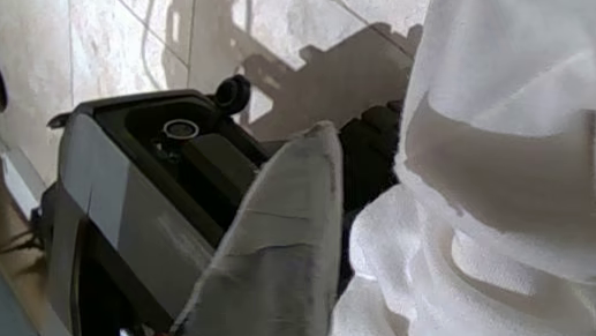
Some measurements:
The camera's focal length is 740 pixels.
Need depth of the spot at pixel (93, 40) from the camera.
I'd estimate 118.6 cm.
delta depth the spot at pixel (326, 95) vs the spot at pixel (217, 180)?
That's about 28.7 cm.
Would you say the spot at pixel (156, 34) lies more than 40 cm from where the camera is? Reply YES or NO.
YES
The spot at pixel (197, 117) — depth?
Close to 53.7 cm.
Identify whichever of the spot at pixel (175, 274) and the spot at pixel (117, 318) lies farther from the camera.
Farther: the spot at pixel (117, 318)
